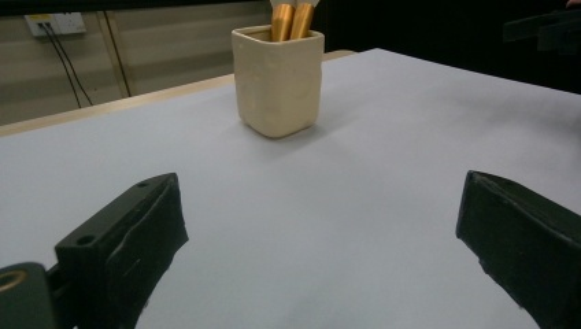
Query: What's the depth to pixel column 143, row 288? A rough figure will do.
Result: Pixel column 143, row 288 sits about 7 cm away.
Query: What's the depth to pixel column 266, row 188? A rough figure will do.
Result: Pixel column 266, row 188 sits about 27 cm away.
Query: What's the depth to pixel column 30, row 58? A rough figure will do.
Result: Pixel column 30, row 58 sits about 109 cm away.
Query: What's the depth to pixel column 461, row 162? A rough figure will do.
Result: Pixel column 461, row 162 sits about 32 cm away.
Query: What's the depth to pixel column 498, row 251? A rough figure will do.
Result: Pixel column 498, row 251 sits about 8 cm away.
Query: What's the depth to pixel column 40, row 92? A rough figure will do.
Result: Pixel column 40, row 92 sits about 115 cm away.
